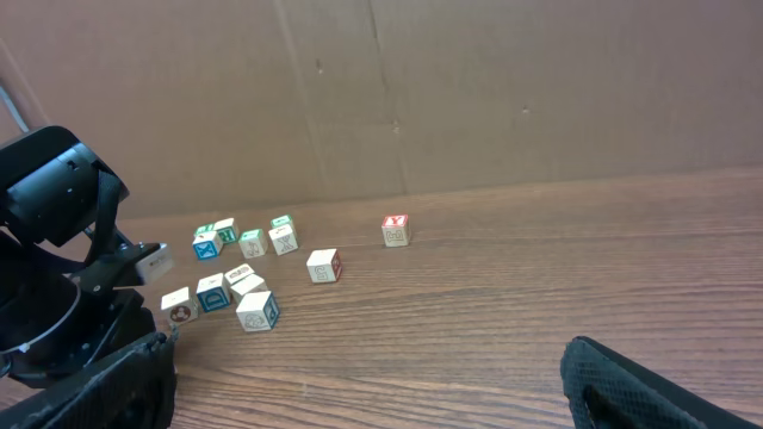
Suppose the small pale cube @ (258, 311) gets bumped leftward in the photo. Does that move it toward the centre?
no
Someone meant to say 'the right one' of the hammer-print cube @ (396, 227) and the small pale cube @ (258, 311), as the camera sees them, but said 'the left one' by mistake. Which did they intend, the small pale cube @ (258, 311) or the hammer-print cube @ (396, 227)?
the hammer-print cube
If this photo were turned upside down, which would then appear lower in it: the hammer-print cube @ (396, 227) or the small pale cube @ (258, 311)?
the hammer-print cube
